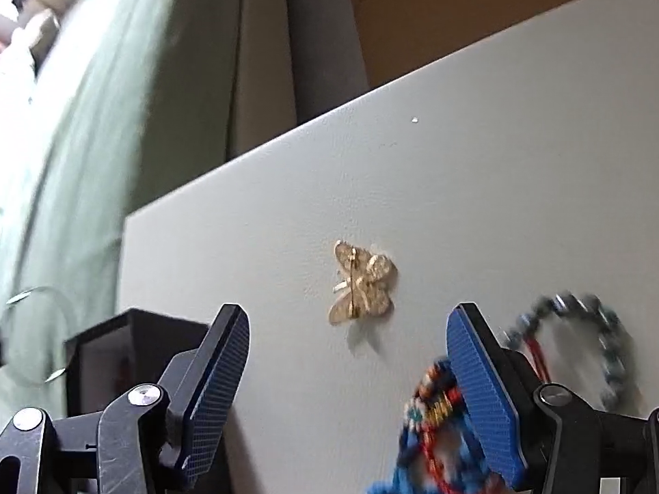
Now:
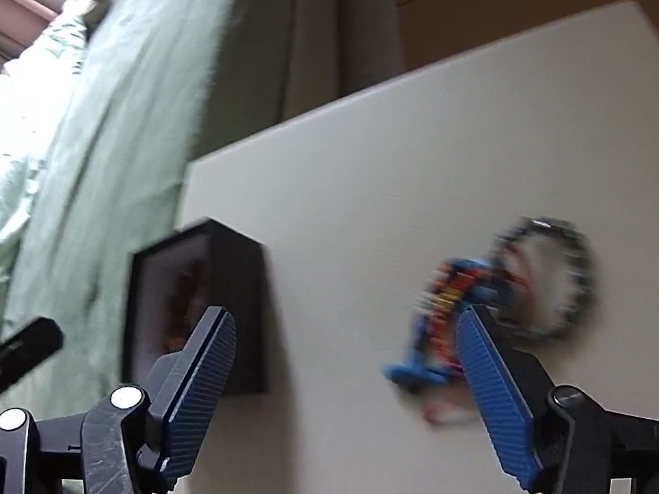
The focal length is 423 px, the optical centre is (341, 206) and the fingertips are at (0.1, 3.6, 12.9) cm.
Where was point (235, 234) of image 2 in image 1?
[164, 318]
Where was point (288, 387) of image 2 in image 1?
out of view
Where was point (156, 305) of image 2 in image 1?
[100, 391]
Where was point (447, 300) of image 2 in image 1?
[437, 411]
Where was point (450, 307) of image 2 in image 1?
[441, 422]
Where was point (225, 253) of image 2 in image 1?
[154, 344]
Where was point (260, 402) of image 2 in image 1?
out of view
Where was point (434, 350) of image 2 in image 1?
[426, 471]
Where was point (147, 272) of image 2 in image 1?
[84, 358]
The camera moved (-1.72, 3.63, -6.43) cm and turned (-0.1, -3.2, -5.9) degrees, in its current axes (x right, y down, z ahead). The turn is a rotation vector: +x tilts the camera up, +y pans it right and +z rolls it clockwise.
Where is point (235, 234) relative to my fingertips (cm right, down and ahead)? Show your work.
Match in image 1: (164, 318)
Lens distortion: too large to triangulate
Depth ≈ 29.3 cm
Right of the camera ≈ -7.5 cm
Down from the camera ≈ 1.9 cm
Offset = (right, down, depth) - fingertips = (-7.5, 1.9, 29.3) - (0.1, 3.6, 12.9) = (-7.6, -1.7, 16.4) cm
Between the fingers? no
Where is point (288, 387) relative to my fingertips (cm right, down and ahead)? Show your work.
Match in image 1: out of view, so can't triangulate
Depth ≈ 25.5 cm
Right of the camera ≈ -3.4 cm
Down from the camera ≈ 11.7 cm
Offset = (right, down, depth) - fingertips = (-3.4, 11.7, 25.5) - (0.1, 3.6, 12.9) = (-3.5, 8.1, 12.6) cm
Between the fingers? no
